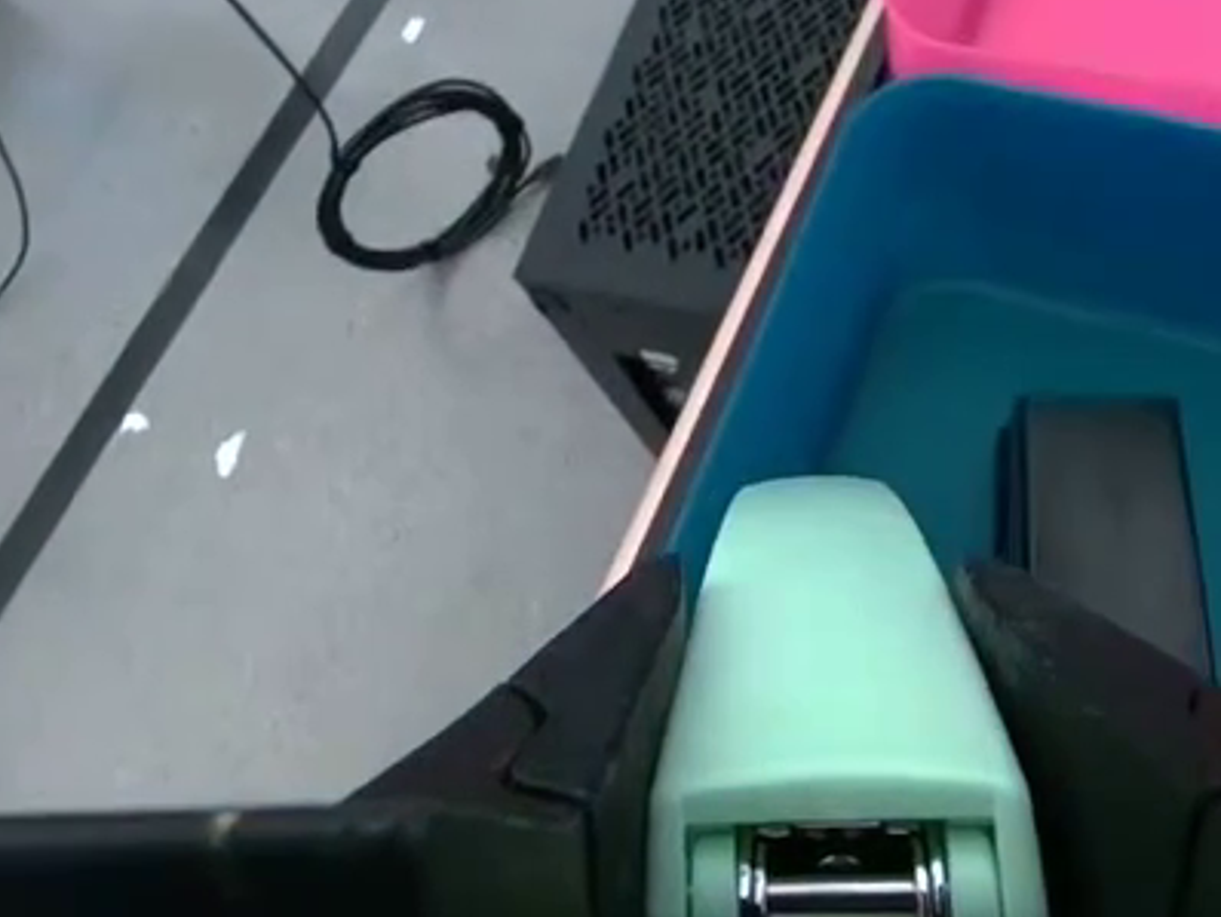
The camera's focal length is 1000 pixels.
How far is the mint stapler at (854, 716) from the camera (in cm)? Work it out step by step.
Actual size ≈ 2.6 cm
Opposite edges: (670, 716), (998, 716)
Size in pixels = 998 - 670 = 328 px
Depth = focal length × actual size / size in pixels = 1000 × 2.6 / 328 = 7.9 cm
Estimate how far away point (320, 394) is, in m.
1.299
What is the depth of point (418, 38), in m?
1.548
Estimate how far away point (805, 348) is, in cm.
20.7
